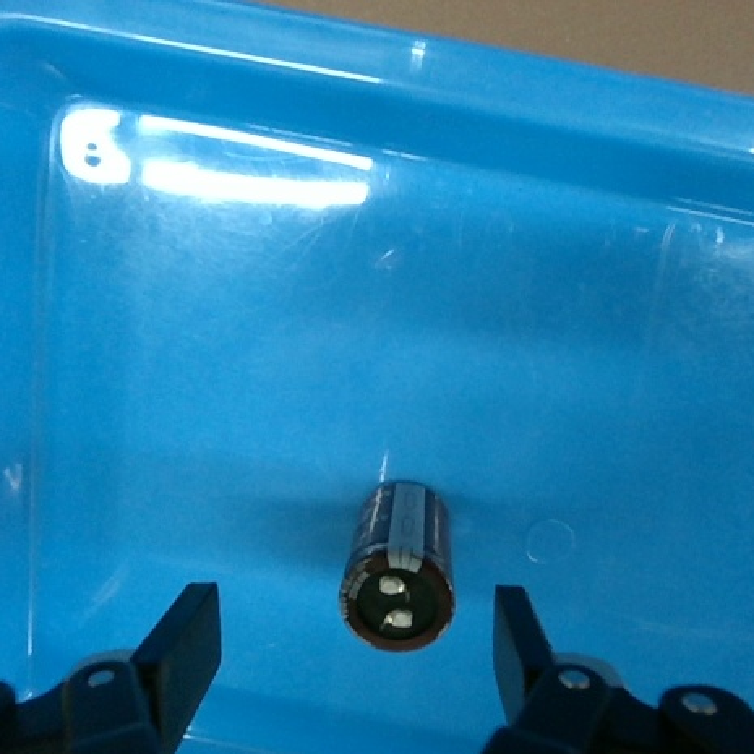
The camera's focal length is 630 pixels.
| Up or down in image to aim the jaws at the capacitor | up |
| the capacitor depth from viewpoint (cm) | 16.3 |
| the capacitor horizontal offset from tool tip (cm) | right 1.1 |
